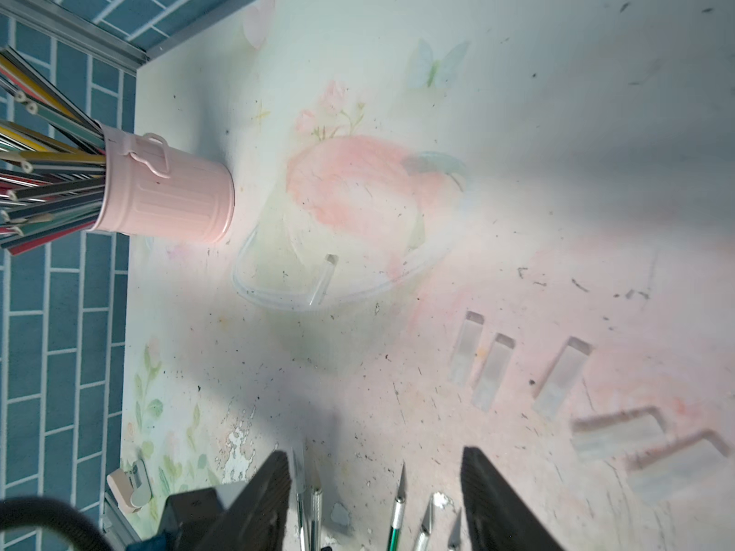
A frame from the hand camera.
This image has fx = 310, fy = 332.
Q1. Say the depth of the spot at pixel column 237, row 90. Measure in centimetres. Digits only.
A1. 35.7

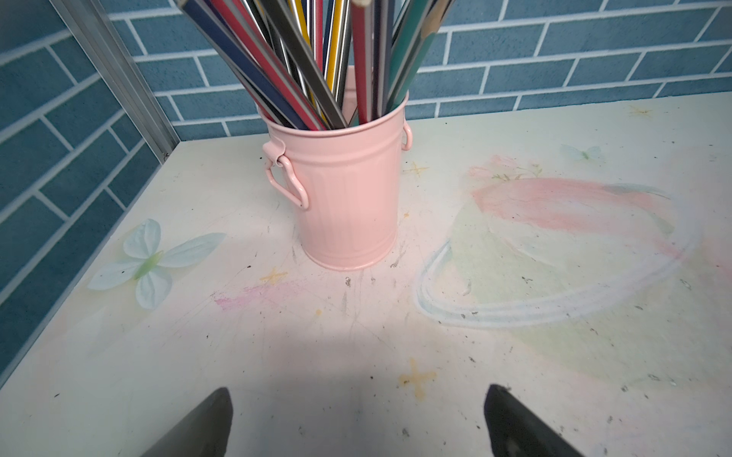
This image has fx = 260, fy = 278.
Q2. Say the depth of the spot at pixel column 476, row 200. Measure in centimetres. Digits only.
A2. 25.0

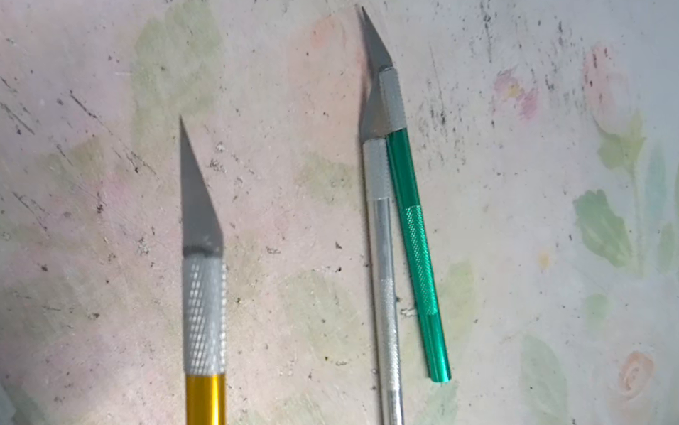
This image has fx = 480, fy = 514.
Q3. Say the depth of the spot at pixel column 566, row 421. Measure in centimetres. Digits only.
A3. 25.2

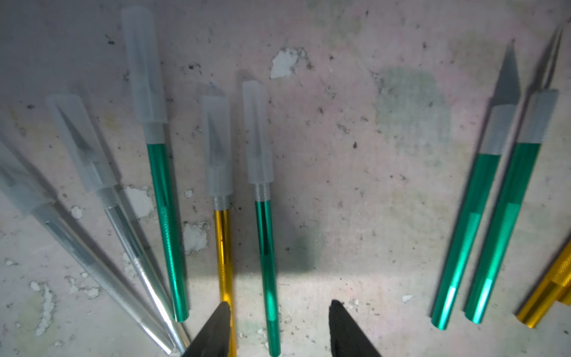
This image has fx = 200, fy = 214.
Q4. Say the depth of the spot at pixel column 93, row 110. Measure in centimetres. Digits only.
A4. 9.2

